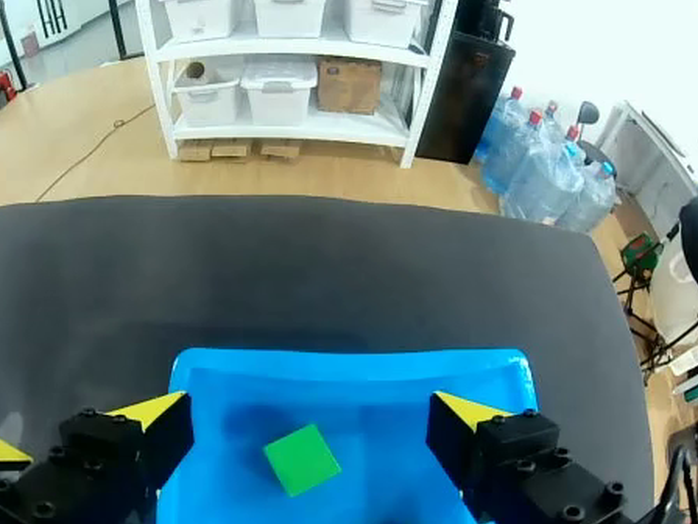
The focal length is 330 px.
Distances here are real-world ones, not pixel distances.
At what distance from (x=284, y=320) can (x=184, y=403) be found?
5.10 inches

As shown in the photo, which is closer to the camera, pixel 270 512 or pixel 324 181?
pixel 270 512

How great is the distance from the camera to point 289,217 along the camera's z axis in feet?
0.896

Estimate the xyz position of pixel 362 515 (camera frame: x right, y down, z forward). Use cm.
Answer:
(1.1, 14.5, 14.9)

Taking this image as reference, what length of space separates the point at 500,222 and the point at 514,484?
300 millimetres

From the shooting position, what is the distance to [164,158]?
1386mm

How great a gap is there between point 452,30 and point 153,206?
1.305 metres

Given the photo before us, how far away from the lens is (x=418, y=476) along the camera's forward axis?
16.6 centimetres

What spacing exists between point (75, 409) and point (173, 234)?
0.534 feet

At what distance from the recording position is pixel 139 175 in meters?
1.310

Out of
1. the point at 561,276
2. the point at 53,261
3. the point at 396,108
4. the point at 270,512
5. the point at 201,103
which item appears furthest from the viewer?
the point at 396,108

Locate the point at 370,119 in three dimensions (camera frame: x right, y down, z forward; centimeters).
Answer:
(10.7, -67.0, 144.6)

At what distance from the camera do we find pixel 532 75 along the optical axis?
1.380m

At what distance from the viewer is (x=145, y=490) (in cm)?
5.6

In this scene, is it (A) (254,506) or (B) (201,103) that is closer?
(A) (254,506)

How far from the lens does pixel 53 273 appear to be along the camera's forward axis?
206mm

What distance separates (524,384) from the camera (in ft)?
0.463

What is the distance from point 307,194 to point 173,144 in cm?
70.1

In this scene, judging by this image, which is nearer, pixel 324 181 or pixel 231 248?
pixel 231 248

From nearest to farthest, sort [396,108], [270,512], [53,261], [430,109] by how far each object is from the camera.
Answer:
[270,512] → [53,261] → [430,109] → [396,108]

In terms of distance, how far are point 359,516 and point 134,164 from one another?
1.736m

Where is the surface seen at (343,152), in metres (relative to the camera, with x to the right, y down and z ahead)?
(-0.021, -0.529, 1.526)

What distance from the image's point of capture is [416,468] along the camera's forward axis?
16.9 centimetres
